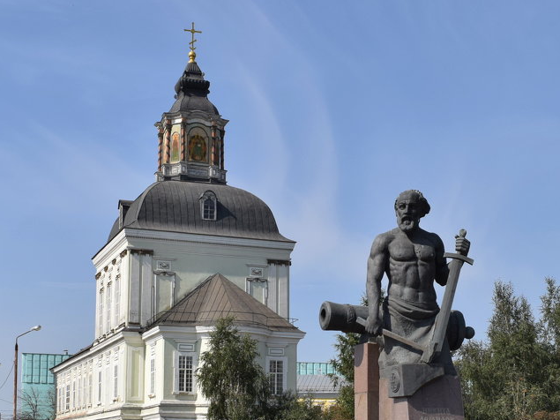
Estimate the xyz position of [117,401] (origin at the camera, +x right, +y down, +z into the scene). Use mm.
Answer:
(-9283, 10922, 57718)

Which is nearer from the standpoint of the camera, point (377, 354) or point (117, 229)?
point (377, 354)

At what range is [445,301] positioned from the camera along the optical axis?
1300 centimetres

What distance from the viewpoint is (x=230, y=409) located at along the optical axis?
41810 mm

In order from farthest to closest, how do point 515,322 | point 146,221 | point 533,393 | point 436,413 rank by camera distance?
point 146,221 > point 515,322 > point 533,393 > point 436,413

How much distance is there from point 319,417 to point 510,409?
11.8 meters

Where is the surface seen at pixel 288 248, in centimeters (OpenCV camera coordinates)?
(57, 245, 6458)

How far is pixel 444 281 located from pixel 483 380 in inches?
1327

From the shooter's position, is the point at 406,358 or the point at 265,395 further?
the point at 265,395

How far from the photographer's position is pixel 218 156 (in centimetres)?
6962

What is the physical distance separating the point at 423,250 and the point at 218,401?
29940 mm

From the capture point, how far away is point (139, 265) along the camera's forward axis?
2405 inches

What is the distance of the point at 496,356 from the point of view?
46.6 meters

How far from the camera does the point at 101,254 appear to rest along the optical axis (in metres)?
68.5

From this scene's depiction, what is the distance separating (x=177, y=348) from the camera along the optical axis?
178 ft

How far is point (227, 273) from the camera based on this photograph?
6296 cm

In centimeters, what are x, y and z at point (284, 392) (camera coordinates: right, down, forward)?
(22, 913, 5049)

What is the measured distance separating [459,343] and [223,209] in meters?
51.0

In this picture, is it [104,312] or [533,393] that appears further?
[104,312]

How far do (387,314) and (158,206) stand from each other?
165 ft

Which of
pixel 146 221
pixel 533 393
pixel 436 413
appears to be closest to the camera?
pixel 436 413

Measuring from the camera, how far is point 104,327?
67559 millimetres

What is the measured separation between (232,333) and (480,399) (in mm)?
11318
